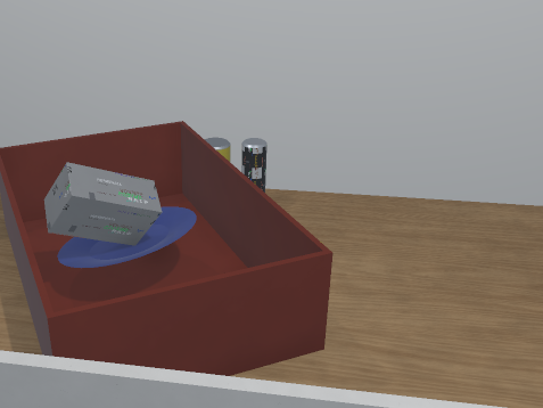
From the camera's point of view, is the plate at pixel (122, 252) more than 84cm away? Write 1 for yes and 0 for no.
1

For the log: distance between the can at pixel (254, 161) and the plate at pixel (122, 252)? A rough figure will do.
43cm

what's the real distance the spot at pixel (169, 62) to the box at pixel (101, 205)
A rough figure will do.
78cm

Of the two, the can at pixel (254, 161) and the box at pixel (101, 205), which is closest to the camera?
the box

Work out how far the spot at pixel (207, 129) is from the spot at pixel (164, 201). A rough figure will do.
37cm

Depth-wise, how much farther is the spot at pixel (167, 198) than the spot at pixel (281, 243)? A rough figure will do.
39cm

